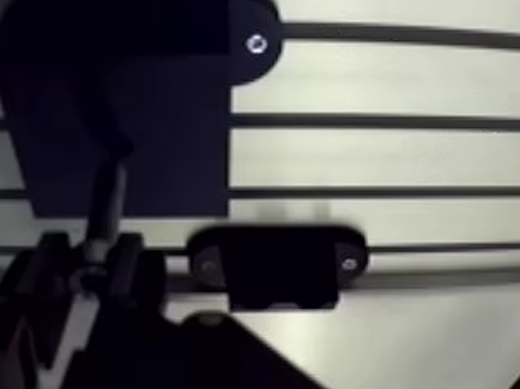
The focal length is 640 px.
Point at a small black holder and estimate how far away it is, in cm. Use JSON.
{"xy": [280, 264], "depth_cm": 35.2}
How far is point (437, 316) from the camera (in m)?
0.404
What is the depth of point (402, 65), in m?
0.271
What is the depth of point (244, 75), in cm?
26.5
